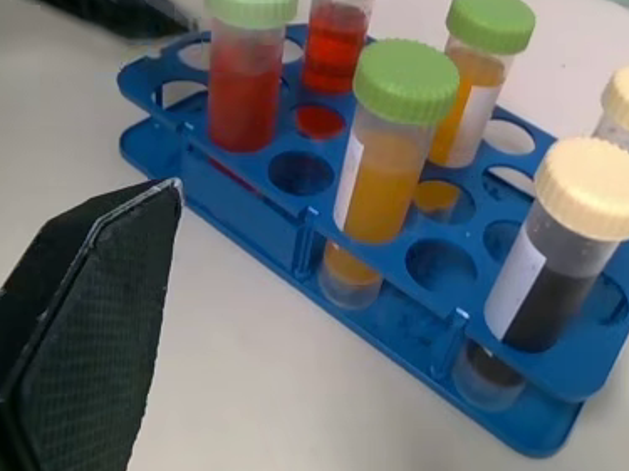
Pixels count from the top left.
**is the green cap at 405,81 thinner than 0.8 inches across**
no

